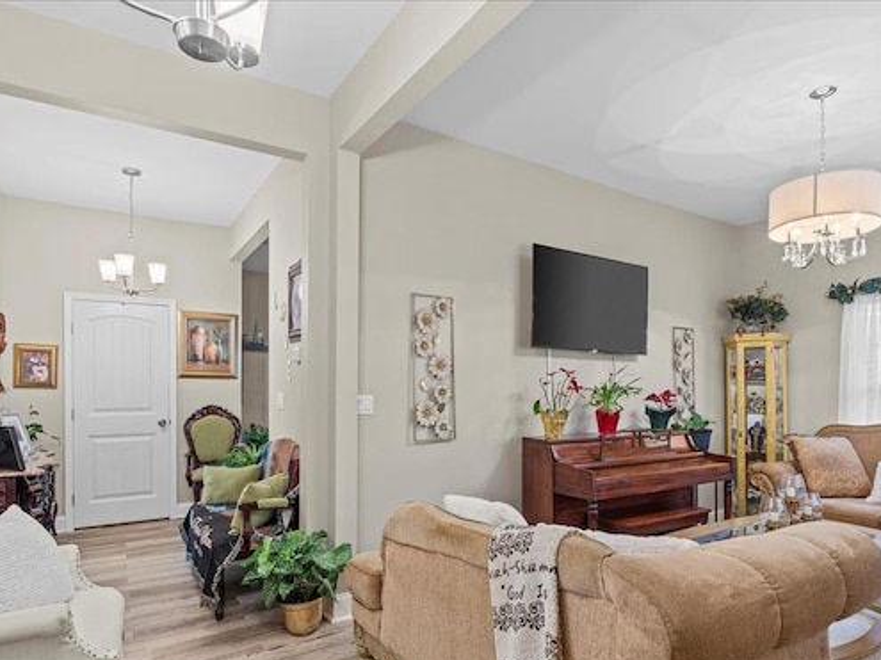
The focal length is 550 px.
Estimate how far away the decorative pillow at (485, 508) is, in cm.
187.8
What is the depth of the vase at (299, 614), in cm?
279.3
